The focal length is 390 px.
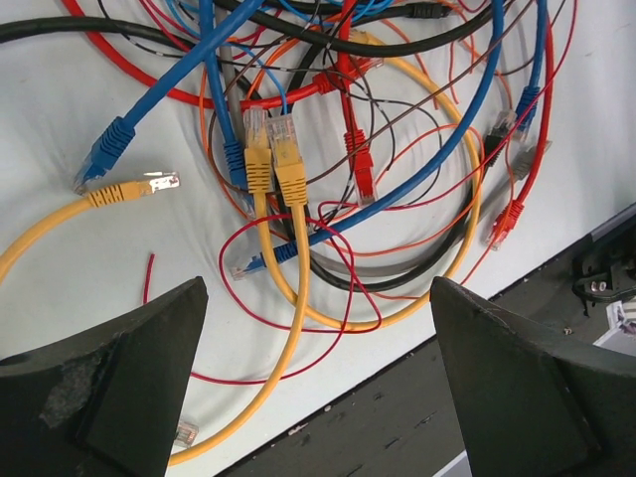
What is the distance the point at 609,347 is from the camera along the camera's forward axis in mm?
428

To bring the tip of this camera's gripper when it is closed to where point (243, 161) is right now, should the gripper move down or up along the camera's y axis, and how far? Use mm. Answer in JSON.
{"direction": "up", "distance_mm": 60}

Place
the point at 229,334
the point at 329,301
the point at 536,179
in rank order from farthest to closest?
the point at 536,179 > the point at 329,301 > the point at 229,334

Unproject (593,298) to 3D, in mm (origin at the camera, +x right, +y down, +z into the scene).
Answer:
(271, 57, 383)

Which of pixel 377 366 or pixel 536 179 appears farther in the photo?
pixel 536 179

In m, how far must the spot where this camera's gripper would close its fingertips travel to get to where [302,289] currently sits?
0.070

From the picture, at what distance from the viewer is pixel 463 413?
4.61 inches

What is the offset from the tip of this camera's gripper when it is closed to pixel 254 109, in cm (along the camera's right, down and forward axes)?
(-3.3, -8.6, 5.1)

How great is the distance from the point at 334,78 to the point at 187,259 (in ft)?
0.434

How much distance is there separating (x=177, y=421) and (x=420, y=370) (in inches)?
9.24

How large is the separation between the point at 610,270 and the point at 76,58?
461mm

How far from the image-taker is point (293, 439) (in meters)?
0.272

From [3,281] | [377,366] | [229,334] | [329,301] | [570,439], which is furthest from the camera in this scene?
[377,366]

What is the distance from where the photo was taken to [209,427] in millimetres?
244

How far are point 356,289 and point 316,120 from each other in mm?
110

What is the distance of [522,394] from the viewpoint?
82 millimetres

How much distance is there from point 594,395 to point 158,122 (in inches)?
8.34

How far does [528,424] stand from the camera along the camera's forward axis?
8.0 centimetres

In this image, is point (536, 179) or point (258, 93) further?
point (536, 179)

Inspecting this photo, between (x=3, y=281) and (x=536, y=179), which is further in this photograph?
(x=536, y=179)

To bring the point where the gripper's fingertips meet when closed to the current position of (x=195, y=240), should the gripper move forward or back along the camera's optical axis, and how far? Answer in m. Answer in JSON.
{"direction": "forward", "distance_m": 0.072}

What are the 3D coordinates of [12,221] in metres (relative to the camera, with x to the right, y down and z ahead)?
(-0.148, -0.010, 0.184)

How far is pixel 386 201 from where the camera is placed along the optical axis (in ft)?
0.708

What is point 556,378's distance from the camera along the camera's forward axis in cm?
7.0

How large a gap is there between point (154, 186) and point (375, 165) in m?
0.141

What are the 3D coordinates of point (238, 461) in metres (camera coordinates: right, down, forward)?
(-0.055, 0.147, 0.258)

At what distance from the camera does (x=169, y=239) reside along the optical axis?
0.216 metres
